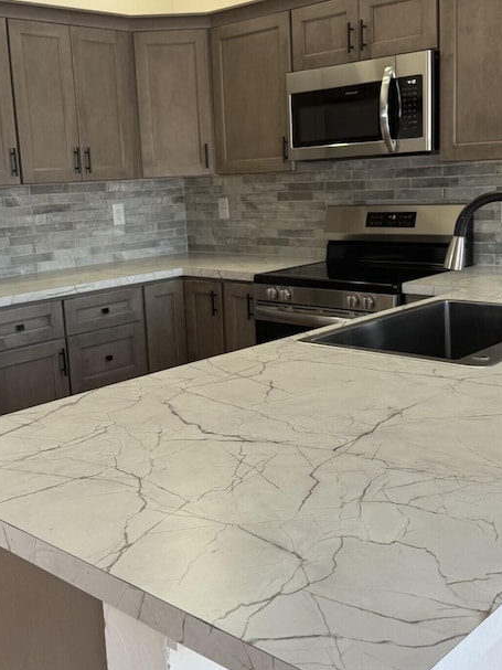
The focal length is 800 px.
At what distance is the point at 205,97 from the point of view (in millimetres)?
4128

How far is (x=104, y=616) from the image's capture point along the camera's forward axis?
3.38 ft

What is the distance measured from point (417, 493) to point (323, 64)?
2896mm

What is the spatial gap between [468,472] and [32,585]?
0.66 m

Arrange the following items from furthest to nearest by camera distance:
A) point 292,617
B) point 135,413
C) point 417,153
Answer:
point 417,153, point 135,413, point 292,617

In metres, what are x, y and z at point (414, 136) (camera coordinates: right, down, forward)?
(0.68, -0.83, 3.34)

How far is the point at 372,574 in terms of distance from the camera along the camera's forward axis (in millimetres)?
889

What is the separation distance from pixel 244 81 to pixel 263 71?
13 cm

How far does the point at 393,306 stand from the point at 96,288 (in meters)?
1.37

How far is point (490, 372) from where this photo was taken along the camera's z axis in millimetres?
1695

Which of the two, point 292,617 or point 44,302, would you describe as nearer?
point 292,617

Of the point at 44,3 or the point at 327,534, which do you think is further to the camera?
the point at 44,3

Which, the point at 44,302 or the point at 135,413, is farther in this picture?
the point at 44,302

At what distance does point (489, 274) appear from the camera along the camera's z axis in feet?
10.8

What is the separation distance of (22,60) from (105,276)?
106 centimetres

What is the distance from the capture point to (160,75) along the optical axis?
4.08 m

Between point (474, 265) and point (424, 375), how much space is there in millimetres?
2033

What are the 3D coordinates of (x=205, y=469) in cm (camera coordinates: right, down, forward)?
(-7, 20, 122)

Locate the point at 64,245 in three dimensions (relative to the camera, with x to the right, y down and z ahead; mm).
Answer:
(-1003, -481, 4264)

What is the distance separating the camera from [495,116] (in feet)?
10.3

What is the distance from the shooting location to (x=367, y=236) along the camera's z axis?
12.8ft

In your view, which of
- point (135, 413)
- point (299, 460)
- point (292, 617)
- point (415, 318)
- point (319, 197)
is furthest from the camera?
point (319, 197)

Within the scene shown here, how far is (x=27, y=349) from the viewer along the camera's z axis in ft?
11.2
